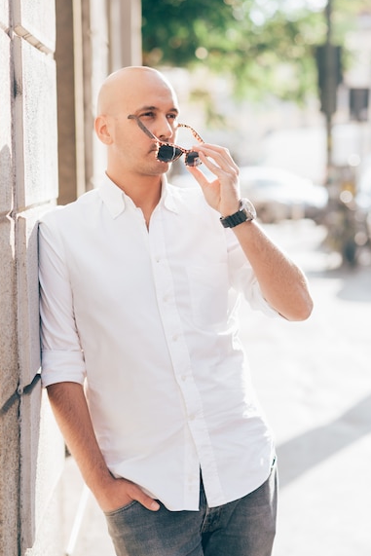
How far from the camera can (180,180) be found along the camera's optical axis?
27.6m

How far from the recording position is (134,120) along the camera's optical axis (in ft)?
8.46

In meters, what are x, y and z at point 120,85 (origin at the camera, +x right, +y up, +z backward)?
(-0.18, 0.55, -2.60)

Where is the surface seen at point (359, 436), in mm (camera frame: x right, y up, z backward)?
(1179, -1073, -6223)

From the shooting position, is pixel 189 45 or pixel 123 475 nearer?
pixel 123 475

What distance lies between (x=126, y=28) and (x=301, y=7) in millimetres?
12670

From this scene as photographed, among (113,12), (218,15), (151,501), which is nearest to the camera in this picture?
(151,501)

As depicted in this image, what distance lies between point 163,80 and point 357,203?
617 inches

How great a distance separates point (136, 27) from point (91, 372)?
860 centimetres

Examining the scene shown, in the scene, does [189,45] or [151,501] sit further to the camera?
[189,45]

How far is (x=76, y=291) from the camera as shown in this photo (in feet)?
8.23

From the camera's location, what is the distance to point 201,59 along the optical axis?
17584 millimetres

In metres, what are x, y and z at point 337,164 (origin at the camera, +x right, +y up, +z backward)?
(3.14, 2.35, -18.99)

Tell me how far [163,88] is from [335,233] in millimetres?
14243

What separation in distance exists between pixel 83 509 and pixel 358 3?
19.8 m

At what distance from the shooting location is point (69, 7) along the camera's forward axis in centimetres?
529

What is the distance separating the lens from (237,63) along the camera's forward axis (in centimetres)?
2068

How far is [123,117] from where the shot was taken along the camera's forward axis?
261cm

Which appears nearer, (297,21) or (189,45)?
(189,45)

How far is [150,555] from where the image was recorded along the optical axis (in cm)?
241

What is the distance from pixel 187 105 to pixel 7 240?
74.9 ft

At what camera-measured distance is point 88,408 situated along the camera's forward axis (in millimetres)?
2492

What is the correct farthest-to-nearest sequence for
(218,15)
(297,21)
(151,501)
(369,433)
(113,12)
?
1. (297,21)
2. (218,15)
3. (113,12)
4. (369,433)
5. (151,501)
